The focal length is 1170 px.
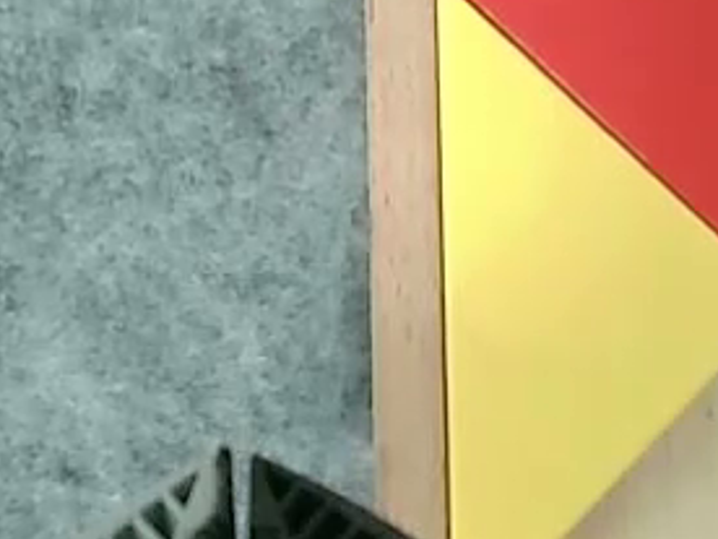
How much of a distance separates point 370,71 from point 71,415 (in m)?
0.068

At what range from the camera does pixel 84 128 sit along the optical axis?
0.183 m

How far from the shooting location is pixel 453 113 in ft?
0.568

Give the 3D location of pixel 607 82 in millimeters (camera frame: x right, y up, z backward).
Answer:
(36, 27, -174)

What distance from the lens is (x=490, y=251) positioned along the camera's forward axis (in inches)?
6.69

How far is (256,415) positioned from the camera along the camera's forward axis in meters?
0.176

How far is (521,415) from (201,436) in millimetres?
48

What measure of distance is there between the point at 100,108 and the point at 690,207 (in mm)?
90

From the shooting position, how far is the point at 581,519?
168mm

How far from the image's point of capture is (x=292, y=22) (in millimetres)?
186

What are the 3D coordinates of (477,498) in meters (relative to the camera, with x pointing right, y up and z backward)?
(0.017, -0.032, -0.165)

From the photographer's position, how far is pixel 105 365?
0.177 meters

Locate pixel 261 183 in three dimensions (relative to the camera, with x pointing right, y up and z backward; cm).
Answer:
(-1.5, 1.3, -18.2)

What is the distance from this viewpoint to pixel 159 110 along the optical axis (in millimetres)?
183

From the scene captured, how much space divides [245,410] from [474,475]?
0.119ft

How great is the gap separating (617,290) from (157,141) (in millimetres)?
73

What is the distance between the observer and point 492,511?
164mm

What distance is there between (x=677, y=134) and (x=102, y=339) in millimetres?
91
